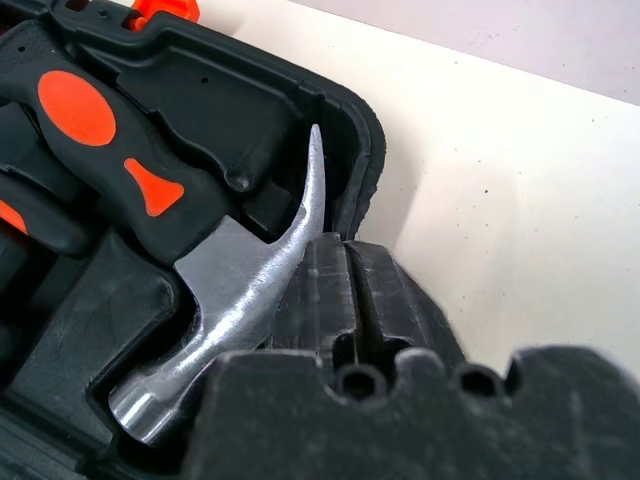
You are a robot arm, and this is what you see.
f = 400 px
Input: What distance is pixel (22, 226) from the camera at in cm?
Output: 12.5 cm
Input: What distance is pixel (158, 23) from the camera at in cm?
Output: 15.4 cm
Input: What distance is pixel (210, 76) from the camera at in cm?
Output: 15.2 cm
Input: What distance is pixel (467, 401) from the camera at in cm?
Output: 5.3 cm
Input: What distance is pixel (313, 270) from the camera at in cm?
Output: 8.8 cm
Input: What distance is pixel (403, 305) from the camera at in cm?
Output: 7.2 cm
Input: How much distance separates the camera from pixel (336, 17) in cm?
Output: 19.9 cm
